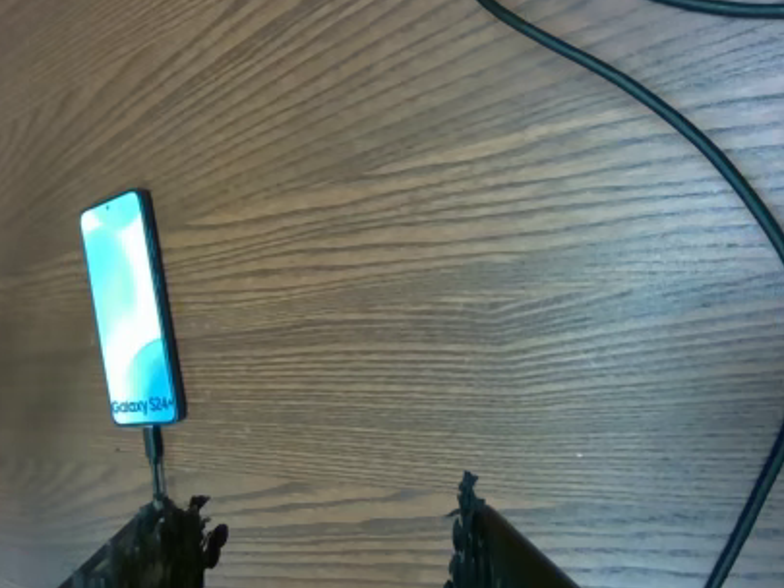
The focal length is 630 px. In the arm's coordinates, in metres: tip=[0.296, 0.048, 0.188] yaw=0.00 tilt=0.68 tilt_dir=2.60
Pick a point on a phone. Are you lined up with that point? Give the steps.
Phone: at (117, 221)
Spot straight below the gripper: (611, 350)
Gap right in the picture ≈ -0.319 m
Gap up in the picture ≈ 0.059 m
Picture right, in the arm's axes = (cos(yaw), sin(yaw)) = (cos(0.00), sin(0.00)) = (1.000, 0.000)
Picture up, in the arm's axes = (-sin(yaw), cos(yaw)) = (0.000, 1.000)
Move = gap right · picture right + gap up · picture up = -0.319 · (1.000, 0.000) + 0.059 · (0.000, 1.000) = (-0.319, 0.059) m
Goal = tip + move = (0.296, 0.048) + (-0.319, 0.059) = (-0.023, 0.107) m
Distance to move = √((-0.319)² + 0.059²) = 0.324 m
Lined up (within 0.02 m)? 0.324 ≥ 0.02, so no
